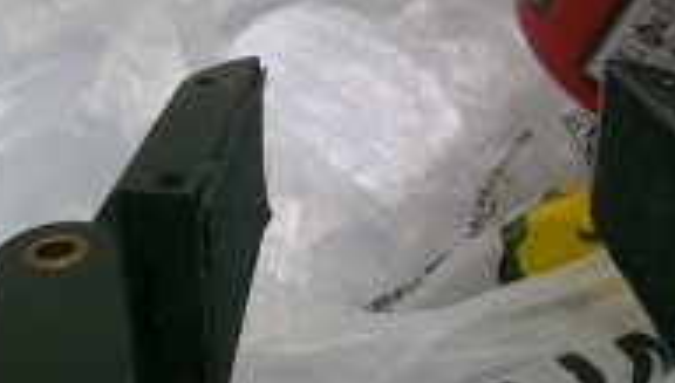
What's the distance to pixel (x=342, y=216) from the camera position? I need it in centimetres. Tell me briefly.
Estimated at 19.7 centimeters.
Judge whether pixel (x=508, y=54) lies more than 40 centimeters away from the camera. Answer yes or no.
No
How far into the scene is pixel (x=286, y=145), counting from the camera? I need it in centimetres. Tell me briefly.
Approximately 20.1 centimeters.
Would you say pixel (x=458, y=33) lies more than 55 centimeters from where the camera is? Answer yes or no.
No
